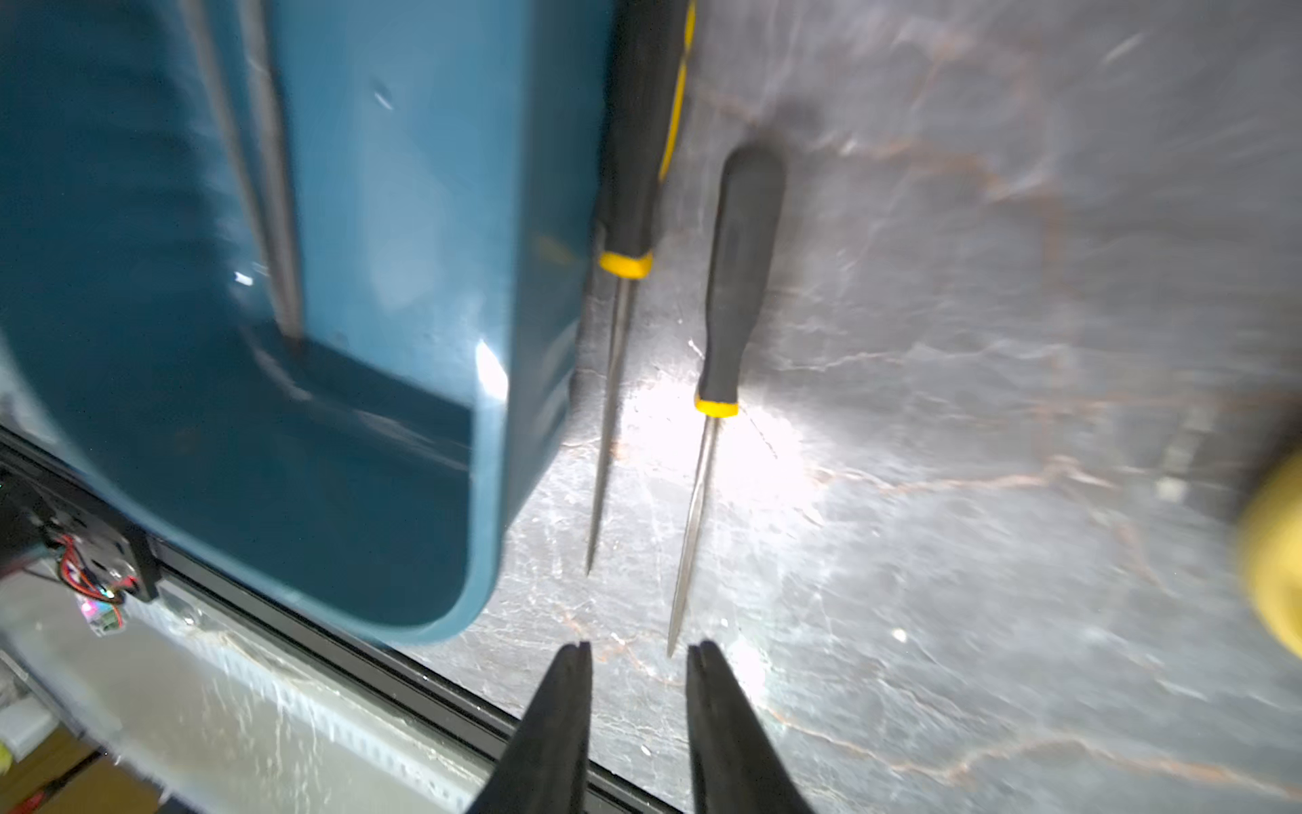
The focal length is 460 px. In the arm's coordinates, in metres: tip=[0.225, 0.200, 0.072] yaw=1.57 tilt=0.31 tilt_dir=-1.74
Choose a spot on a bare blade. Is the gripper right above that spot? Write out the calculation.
Bare blade: pixel (689, 552)
Going straight down, the gripper lands at: (699, 488)
Offset right in the picture ≈ -0.002 m
Offset up in the picture ≈ -0.026 m
Picture right, in the arm's axes = (cos(yaw), sin(yaw)) = (cos(1.57), sin(1.57)) = (0.001, 1.000)
Picture up, in the arm's axes = (-sin(yaw), cos(yaw)) = (-1.000, 0.001)
Move = offset right · picture right + offset up · picture up = -0.002 · (0.001, 1.000) + (-0.026) · (-1.000, 0.001) = (0.026, -0.002) m
New position = tip + move = (0.225, 0.200) + (0.026, -0.002) = (0.251, 0.198) m
Length of the move = √(0.026² + (-0.002)²) = 0.026 m
Lined up (within 0.02 m)? 0.026 ≥ 0.02, so no
